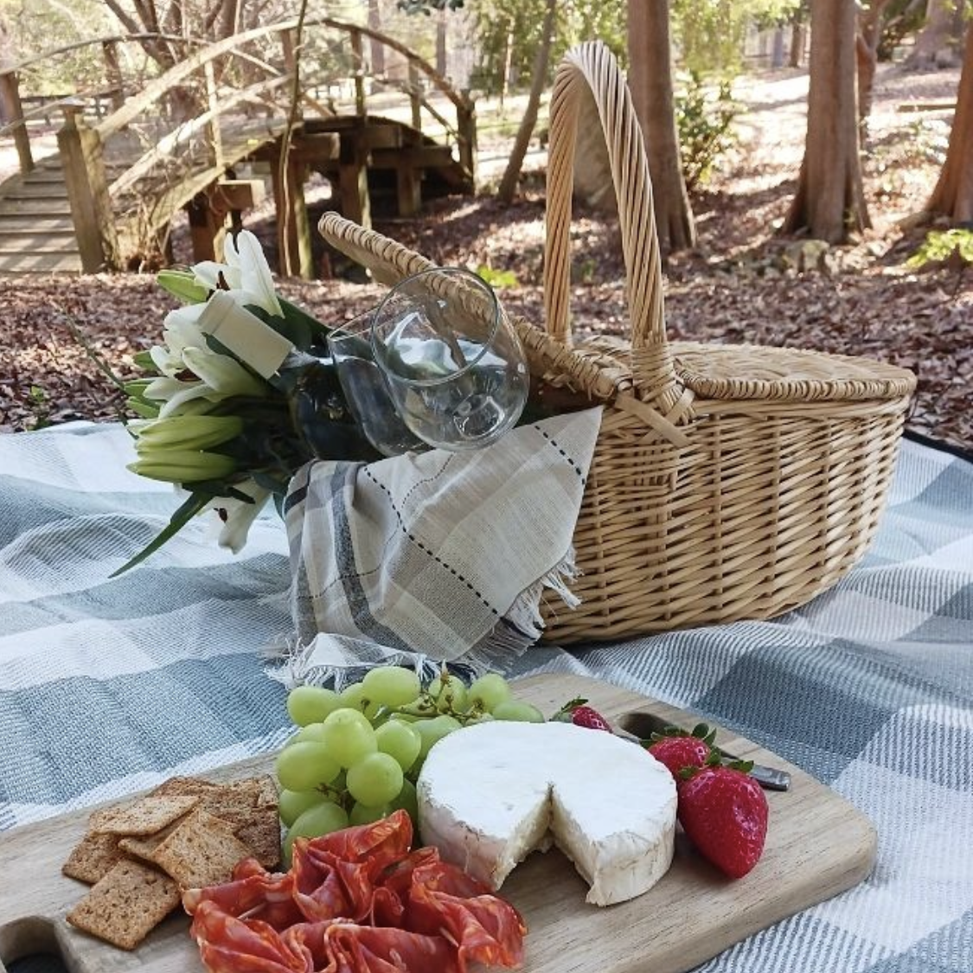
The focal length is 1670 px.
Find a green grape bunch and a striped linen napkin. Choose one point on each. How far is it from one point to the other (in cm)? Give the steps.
Green grape bunch: pixel (374, 745), depth ≈ 83.8 cm
Striped linen napkin: pixel (436, 549), depth ≈ 104.7 cm
Difference across the image ≈ 10.1 cm
Depth difference = 104.7 - 83.8 = 20.9 cm
Straight-line distance = √(difference across the image² + depth difference²) = √(10.1² + 20.9²) = 23.2 cm
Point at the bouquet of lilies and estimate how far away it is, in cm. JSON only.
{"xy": [234, 395], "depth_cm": 109.5}
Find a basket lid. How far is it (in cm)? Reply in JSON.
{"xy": [785, 374], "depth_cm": 112.1}
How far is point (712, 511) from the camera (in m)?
1.083
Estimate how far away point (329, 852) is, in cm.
77.7
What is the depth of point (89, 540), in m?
1.285
